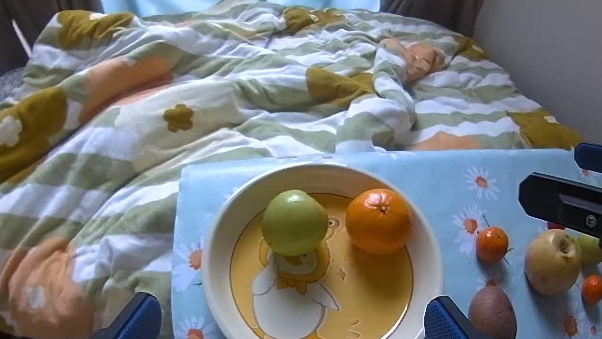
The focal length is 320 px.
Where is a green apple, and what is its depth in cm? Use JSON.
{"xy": [295, 219], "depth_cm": 24.4}
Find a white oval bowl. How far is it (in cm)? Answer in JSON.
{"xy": [315, 178], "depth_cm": 30.7}
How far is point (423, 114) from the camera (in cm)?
72.1
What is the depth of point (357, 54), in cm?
84.0
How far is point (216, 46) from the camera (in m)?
0.766
